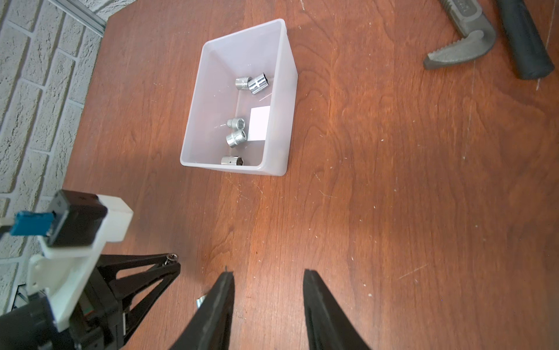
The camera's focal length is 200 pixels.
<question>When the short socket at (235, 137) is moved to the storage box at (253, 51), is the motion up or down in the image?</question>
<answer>up</answer>
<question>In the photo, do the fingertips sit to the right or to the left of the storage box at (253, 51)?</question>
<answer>right</answer>
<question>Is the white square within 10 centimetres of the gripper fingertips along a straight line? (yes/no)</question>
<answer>No</answer>
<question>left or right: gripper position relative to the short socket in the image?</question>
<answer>right</answer>
